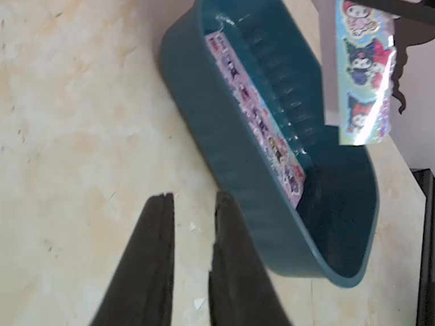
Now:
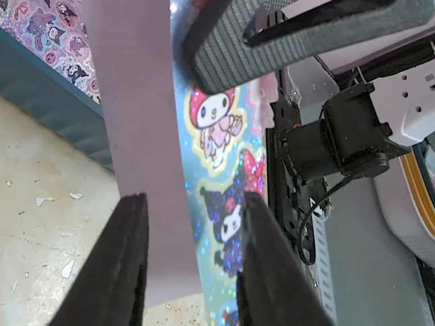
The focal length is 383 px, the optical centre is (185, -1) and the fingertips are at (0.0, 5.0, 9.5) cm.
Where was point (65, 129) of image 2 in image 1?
[226, 175]
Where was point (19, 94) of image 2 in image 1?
[201, 128]
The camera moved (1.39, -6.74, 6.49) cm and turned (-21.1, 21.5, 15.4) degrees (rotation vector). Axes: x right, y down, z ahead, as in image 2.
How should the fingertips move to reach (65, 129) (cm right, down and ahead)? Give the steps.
Match in image 1: (226, 175)
Lens distortion: small
With the camera's turn undone = (226, 175) rotated by (21.1, -21.5, -15.4) degrees = (107, 28)
Parallax in y = 28 - 129 = -101 px
Pixels from centre = 28 - (-1) = 29 px
Depth = (focal length · move down - pixels from centre · move ahead) / parallax = (383 · (-6.74) - 29 · 6.49) / (-101) = (-2581.42 - 188.21) / (-101) = -2769.63 / (-101) = 27.4 cm
Right of the camera ≈ -8.6 cm
Down from the camera ≈ 8.7 cm
Offset = (right, down, depth) - fingertips = (-8.6, 8.7, 27.4) - (0.0, 5.0, 9.5) = (-8.6, 3.7, 17.9) cm
Between the fingers? no
